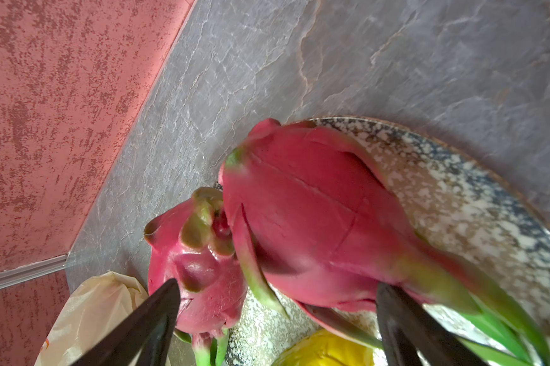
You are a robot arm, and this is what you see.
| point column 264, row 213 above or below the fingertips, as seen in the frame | above |
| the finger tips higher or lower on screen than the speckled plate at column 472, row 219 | lower |
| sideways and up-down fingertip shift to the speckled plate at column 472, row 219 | right: 107 millimetres, then up: 15 millimetres |
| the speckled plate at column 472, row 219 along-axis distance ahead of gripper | 31 millimetres |
